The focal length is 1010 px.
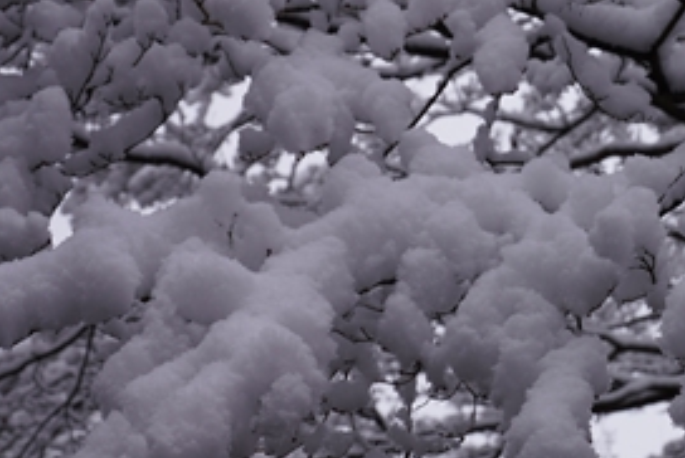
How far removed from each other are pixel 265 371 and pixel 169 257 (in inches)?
13.4

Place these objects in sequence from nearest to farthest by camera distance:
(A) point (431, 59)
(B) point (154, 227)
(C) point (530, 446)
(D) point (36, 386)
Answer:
(C) point (530, 446)
(B) point (154, 227)
(A) point (431, 59)
(D) point (36, 386)

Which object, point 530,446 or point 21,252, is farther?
point 21,252

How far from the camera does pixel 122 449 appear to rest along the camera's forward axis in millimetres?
1522

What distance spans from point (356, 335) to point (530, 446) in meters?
0.58

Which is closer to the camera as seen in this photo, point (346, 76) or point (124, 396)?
point (124, 396)

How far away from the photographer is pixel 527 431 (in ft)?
4.86

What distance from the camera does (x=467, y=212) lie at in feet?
5.95

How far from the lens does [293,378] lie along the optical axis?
1.53 metres

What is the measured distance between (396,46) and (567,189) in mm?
457

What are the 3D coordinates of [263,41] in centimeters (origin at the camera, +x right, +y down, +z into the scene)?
(-16, -39, 221)

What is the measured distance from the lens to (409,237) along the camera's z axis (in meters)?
1.82

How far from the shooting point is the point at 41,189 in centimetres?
213

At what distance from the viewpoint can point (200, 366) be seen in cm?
157

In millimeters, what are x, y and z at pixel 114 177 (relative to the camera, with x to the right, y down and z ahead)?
(-1005, -222, 4861)

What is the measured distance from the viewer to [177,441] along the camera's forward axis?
4.84 feet

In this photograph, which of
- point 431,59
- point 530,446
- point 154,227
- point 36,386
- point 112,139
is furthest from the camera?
point 36,386

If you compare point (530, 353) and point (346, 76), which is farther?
point (346, 76)

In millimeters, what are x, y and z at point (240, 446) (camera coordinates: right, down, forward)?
(-152, 336, 1578)

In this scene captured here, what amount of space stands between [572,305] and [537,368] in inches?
5.1

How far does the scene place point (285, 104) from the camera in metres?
1.91

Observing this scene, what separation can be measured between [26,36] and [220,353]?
59.7 inches

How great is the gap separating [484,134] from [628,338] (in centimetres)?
219
